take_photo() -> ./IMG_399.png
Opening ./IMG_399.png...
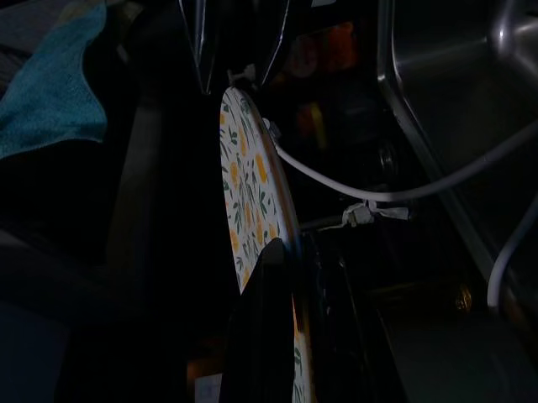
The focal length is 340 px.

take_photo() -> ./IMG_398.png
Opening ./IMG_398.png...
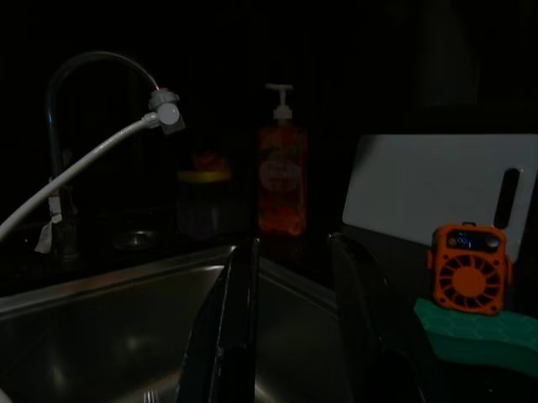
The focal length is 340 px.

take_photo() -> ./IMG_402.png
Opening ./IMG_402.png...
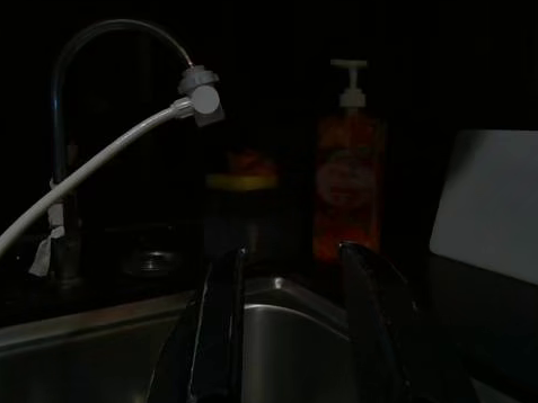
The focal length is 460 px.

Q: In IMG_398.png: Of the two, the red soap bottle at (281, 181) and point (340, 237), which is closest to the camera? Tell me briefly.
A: Point (340, 237) is the nearer one.
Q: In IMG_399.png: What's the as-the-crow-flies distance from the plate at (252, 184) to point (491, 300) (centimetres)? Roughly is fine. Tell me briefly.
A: Straight line: 37 cm.
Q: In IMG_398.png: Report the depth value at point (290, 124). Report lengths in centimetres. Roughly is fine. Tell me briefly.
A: Around 63 cm.
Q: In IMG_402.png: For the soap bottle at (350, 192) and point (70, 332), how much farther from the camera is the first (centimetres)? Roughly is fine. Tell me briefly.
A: Close to 12 cm.
